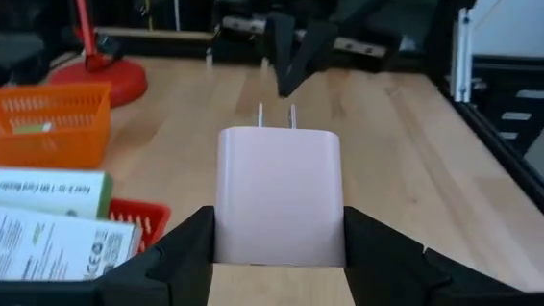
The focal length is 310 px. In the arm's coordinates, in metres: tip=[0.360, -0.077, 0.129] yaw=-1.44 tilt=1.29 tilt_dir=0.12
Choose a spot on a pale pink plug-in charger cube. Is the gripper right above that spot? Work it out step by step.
Pale pink plug-in charger cube: pixel (280, 194)
Going straight down, the gripper lands at: (267, 221)
Gap right in the picture ≈ 0.001 m
Gap up in the picture ≈ -0.008 m (measured in the arm's xy plane; from this camera angle, the point appears above the landing spot)
Picture right, in the arm's axes = (cos(yaw), sin(yaw)) = (cos(-1.44), sin(-1.44)) = (0.130, -0.991)
Picture up, in the arm's axes = (-sin(yaw), cos(yaw)) = (0.991, 0.130)
Move = gap right × picture right + gap up × picture up = 0.001 × (0.130, -0.991) + (-0.008) × (0.991, 0.130) = (-0.008, -0.002) m
New position = tip + move = (0.360, -0.077) + (-0.008, -0.002) = (0.352, -0.079) m
Length of the move = √((-0.008)² + (-0.002)²) = 0.008 m
Lined up (within 0.02 m)? 0.008 < 0.02, so yes
